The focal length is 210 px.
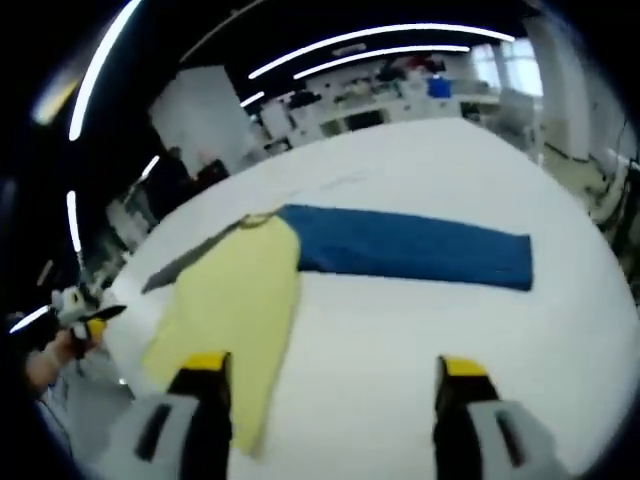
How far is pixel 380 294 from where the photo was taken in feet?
0.682

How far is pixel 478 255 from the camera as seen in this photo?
0.189 meters

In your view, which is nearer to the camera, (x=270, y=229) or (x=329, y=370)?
(x=329, y=370)

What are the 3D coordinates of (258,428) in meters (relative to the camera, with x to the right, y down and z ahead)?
(-0.065, 0.159, 0.137)

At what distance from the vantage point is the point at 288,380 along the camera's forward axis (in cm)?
17.0

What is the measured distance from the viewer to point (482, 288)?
0.535ft

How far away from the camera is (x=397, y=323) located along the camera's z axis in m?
0.178

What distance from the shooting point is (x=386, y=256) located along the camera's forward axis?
242 mm

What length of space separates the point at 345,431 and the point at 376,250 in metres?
0.201

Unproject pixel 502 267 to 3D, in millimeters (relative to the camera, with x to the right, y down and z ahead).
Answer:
(183, 12, 166)

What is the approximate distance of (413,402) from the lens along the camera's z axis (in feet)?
0.398

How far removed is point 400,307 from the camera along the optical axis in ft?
0.618

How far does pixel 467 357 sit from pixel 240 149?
3.460m

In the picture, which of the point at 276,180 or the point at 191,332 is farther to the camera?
the point at 276,180

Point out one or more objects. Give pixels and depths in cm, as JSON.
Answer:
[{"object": "blue sleeve", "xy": [410, 248], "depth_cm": 23.7}, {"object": "garment", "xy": [235, 300], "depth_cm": 28.0}, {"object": "grey sleeve", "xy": [185, 262], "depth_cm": 47.0}]

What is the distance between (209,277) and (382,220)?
32.7 cm

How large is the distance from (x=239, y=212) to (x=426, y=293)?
1.786 ft

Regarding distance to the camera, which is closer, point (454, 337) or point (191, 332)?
point (454, 337)
